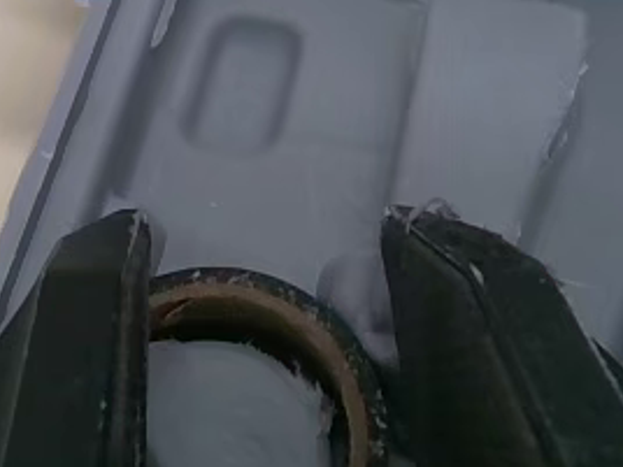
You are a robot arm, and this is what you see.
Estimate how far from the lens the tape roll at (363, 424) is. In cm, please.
9.9 centimetres

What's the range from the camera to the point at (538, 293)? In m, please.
0.077 metres

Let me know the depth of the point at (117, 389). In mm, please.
68 millimetres

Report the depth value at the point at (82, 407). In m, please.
0.066 metres

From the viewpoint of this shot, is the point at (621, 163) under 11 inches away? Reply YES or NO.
YES

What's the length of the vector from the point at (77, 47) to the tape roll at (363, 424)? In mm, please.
59 millimetres

